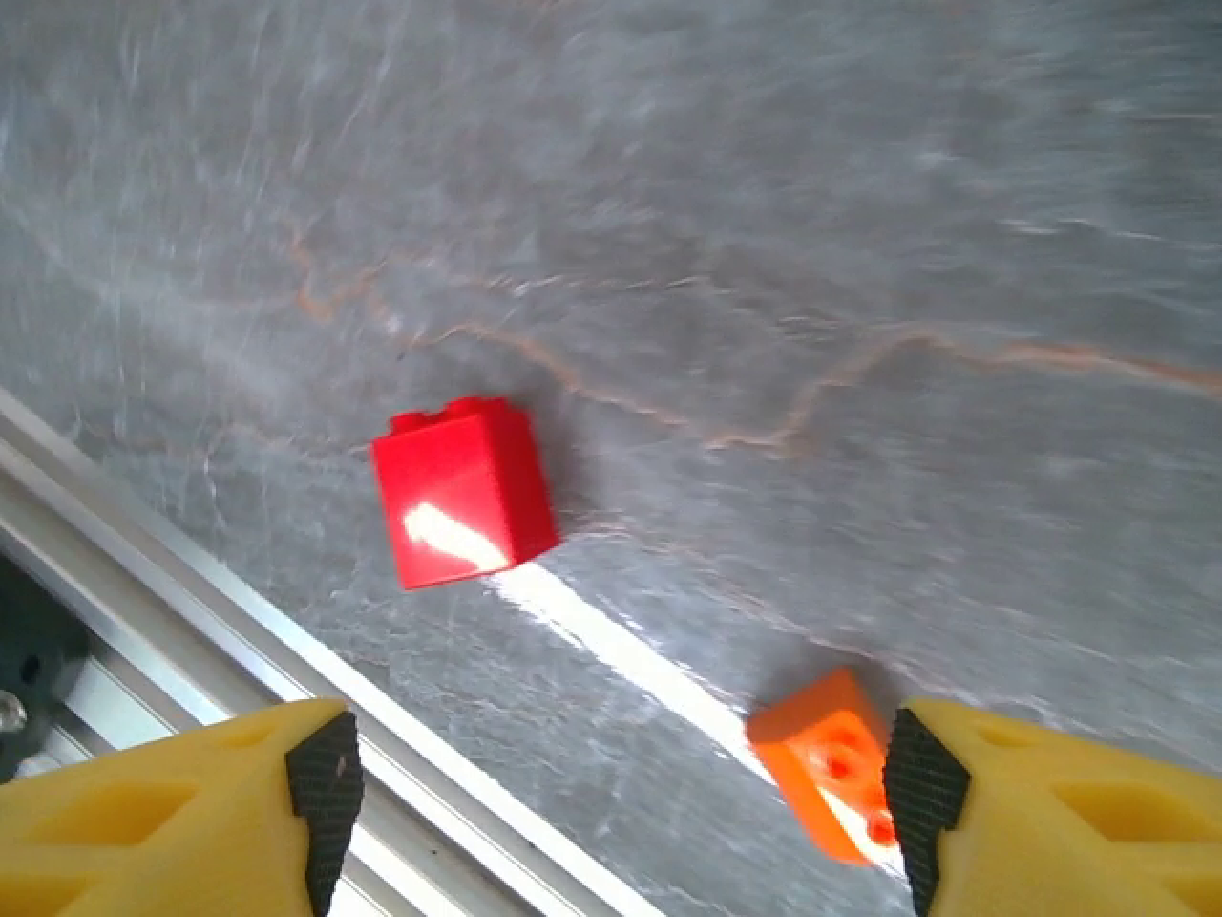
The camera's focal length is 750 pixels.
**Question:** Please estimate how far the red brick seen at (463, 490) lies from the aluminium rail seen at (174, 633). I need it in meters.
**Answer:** 0.134 meters.

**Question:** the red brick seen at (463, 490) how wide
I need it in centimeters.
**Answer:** 4.3 centimeters.

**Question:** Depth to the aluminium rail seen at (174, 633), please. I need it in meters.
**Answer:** 0.240 meters.

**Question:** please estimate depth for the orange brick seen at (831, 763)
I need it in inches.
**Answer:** 6.3 inches.

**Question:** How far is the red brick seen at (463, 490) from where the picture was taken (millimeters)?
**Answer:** 177 millimeters.

